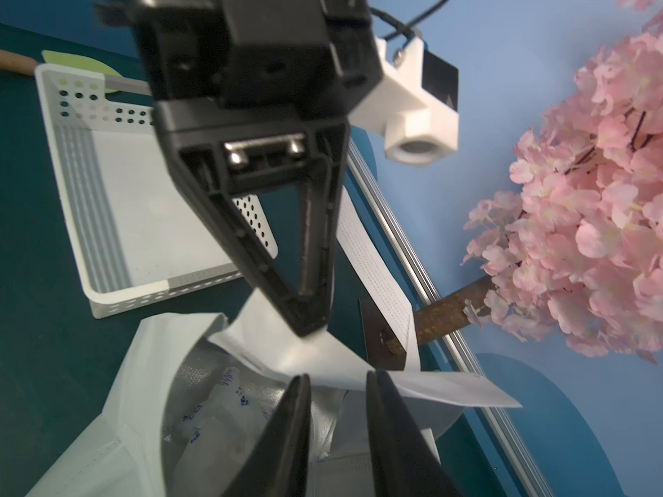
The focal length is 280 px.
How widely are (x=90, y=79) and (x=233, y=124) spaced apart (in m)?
0.433

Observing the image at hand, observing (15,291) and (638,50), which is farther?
(15,291)

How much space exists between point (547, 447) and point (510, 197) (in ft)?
1.532

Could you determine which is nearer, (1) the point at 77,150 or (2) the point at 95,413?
(2) the point at 95,413

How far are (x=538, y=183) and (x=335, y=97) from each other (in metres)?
0.278

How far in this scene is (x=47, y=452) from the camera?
26.0cm

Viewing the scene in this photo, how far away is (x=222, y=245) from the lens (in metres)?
0.102

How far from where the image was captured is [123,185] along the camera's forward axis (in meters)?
0.404

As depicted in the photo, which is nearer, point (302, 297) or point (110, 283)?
point (302, 297)

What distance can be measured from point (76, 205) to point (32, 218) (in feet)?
0.137

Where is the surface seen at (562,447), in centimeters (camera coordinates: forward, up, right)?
(51.2, -33.3, 41.4)

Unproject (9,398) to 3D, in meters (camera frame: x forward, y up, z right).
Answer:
(0.261, -0.126, -0.291)

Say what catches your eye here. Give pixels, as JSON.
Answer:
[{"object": "ice pack", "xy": [213, 421]}]

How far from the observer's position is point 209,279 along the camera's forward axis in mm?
340

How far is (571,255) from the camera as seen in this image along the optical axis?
0.889 ft

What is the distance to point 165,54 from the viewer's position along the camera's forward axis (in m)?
0.074

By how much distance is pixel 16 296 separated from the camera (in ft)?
0.955

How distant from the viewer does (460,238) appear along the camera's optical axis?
0.565 m
